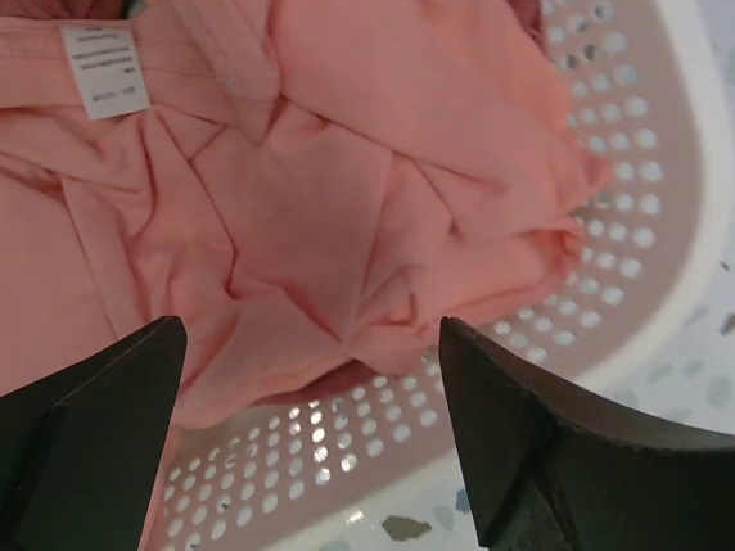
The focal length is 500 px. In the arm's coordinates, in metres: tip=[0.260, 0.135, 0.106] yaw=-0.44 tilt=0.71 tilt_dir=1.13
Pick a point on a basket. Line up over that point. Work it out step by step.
Basket: pixel (275, 479)
Where the gripper would land: (313, 302)
Error right in the picture ≈ -0.016 m
Error up in the picture ≈ -0.074 m
Picture right, in the arm's axes = (cos(yaw), sin(yaw)) = (cos(-0.44), sin(-0.44)) = (0.905, -0.426)
Picture up, in the arm's axes = (-sin(yaw), cos(yaw)) = (0.426, 0.905)
Move = error right × picture right + error up × picture up = -0.016 × (0.905, -0.426) + (-0.074) × (0.426, 0.905) = (-0.046, -0.060) m
Goal = tip + move = (0.260, 0.135) + (-0.046, -0.060) = (0.214, 0.075) m
Distance to move = √((-0.046)² + (-0.060)²) = 0.076 m
Lined up before the move (within 0.02 m)? 0.076 ≥ 0.02, so no
